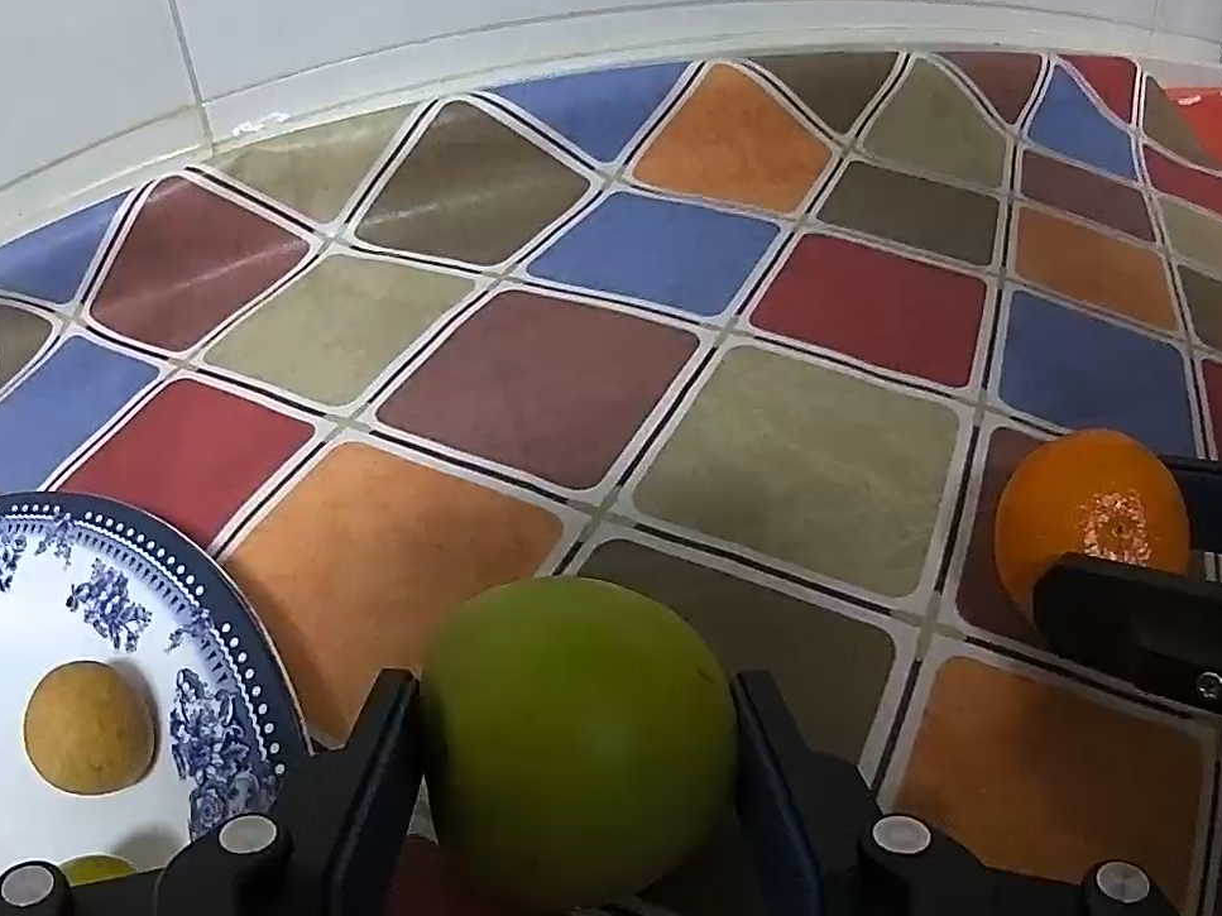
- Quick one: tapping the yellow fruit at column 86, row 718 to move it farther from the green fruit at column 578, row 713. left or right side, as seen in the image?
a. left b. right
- b
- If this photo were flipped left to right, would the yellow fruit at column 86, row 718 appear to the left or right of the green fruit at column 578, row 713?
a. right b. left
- a
